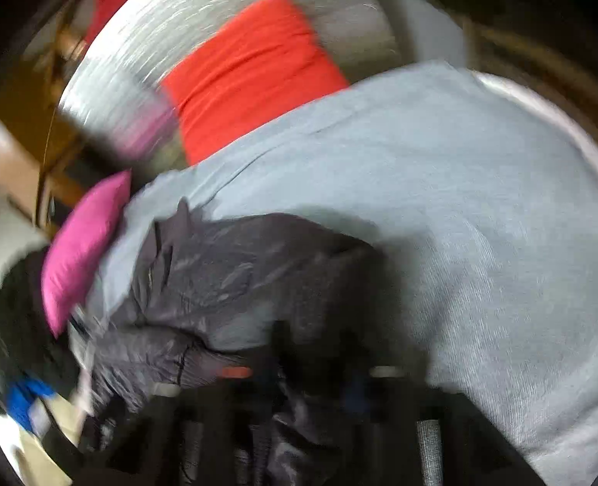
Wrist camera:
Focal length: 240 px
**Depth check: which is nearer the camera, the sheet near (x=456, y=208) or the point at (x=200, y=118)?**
the sheet near (x=456, y=208)

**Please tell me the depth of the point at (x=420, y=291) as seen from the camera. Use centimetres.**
14.2cm

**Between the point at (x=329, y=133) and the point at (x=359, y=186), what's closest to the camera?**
the point at (x=359, y=186)

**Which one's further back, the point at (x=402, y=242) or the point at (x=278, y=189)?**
the point at (x=278, y=189)

